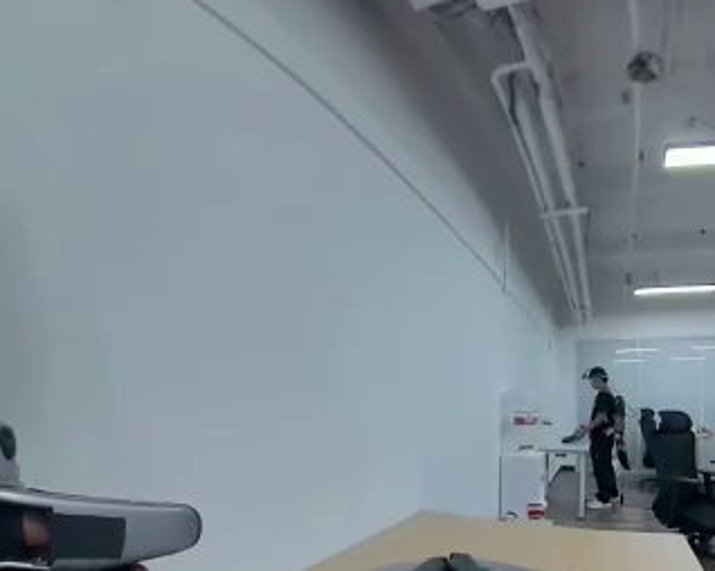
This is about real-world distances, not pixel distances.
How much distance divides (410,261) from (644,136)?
2714 mm

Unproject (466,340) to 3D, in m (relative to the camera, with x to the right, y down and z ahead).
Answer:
(0.565, 0.276, 1.715)

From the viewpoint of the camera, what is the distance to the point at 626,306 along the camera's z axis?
13.198ft

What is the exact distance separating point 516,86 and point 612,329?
407.9cm

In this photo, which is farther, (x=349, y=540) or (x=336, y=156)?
(x=336, y=156)

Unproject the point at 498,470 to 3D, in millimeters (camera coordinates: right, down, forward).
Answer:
(904, 1212, 1882)

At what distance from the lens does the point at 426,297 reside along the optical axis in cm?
143.7

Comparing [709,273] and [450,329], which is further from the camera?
[709,273]

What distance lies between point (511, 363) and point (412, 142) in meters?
1.731

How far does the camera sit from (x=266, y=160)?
0.891 metres

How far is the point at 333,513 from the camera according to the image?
2.682 ft

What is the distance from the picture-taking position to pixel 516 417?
196.2 cm

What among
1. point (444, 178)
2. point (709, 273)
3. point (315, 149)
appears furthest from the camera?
point (709, 273)

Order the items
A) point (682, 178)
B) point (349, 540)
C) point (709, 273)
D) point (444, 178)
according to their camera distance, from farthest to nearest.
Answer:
point (709, 273)
point (682, 178)
point (444, 178)
point (349, 540)

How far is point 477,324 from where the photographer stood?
1875mm

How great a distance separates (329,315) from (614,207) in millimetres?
4002

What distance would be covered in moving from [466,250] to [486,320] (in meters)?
0.471

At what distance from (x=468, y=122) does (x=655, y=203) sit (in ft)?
8.930

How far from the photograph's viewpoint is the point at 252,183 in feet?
2.792

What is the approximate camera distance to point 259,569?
0.611 meters

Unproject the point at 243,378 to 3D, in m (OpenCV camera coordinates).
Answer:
(-0.252, 0.190, 0.733)

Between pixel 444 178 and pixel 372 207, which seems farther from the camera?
pixel 444 178

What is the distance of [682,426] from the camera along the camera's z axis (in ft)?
4.992
